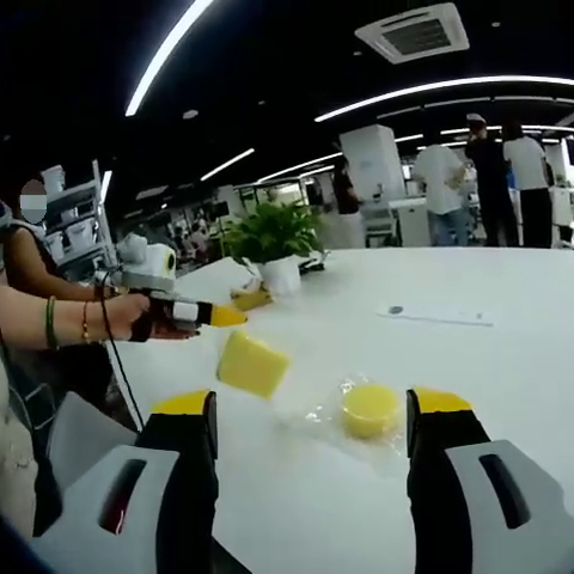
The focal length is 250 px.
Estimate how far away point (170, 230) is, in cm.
505.0
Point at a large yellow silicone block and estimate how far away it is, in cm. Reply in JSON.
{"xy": [252, 367], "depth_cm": 31.8}
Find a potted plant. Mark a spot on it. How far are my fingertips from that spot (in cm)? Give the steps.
Where the fingertips would meet: at (332, 385), depth ≈ 12.8 cm
Potted plant: at (276, 233), depth ≈ 82.6 cm
Ahead = object depth − fingertip depth = 82.6 − 12.8 = 69.8 cm
Right of the fingertips ≈ -12.7 cm
Down from the fingertips ≈ -21.8 cm
Straight-line distance = √(ahead² + right² + down²) = √(69.8² + (-12.7)² + (-21.8)²) = 74.2 cm
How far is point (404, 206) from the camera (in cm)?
303.5
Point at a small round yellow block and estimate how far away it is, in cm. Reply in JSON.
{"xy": [370, 405], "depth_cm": 30.5}
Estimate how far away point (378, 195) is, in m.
5.262
